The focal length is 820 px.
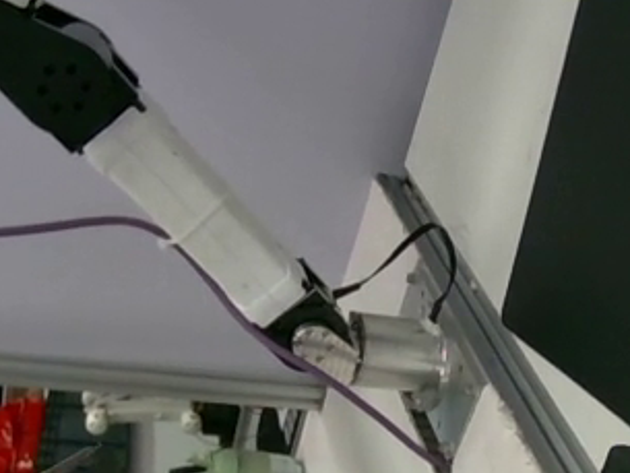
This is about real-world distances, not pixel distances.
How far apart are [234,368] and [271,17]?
0.444 meters

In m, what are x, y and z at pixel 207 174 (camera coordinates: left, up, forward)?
(0.077, 0.043, 0.603)

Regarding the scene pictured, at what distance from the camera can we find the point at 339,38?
2.869ft

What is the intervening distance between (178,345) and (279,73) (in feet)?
1.198

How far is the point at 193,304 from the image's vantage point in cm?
100.1

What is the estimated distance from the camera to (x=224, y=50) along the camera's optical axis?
0.863 meters

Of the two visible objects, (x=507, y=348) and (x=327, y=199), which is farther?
(x=327, y=199)

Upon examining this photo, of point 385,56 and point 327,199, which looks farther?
point 327,199

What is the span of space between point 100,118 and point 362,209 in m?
0.470

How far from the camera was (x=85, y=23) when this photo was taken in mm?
563

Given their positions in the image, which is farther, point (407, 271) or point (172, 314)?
point (172, 314)

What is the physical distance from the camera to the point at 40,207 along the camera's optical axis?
0.912m

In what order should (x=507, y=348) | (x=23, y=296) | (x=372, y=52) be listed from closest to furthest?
(x=507, y=348) → (x=372, y=52) → (x=23, y=296)

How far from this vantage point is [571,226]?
0.545 meters

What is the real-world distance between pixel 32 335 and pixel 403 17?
563 millimetres

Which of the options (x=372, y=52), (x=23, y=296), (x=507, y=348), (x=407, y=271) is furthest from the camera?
(x=23, y=296)

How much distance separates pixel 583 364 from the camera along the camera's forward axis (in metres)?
0.503

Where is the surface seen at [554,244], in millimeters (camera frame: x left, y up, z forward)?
(-168, -6, 562)

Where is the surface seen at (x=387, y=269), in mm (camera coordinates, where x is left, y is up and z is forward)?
(-78, -37, 870)

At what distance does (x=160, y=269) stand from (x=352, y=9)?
1.196ft

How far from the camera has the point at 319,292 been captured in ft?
2.122

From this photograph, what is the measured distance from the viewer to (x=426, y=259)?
2.513 feet

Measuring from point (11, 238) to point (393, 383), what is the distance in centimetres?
47.9
